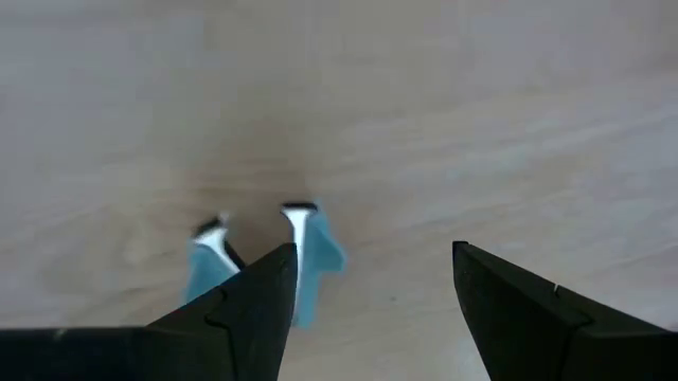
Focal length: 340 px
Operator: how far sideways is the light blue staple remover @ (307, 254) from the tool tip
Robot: left: 2.3 centimetres
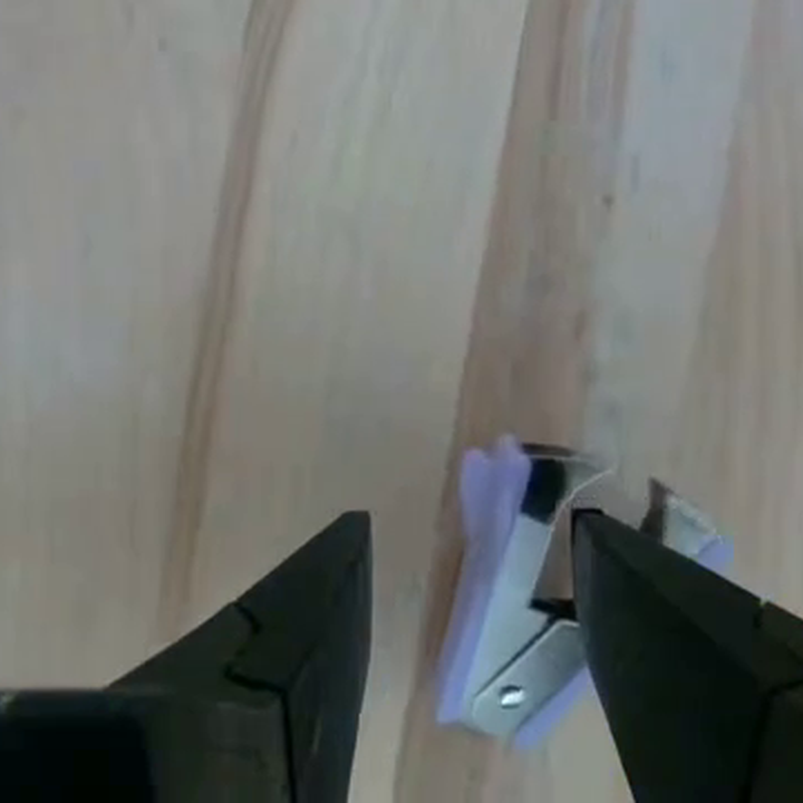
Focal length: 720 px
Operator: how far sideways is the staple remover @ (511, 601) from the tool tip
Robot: right: 0.9 centimetres
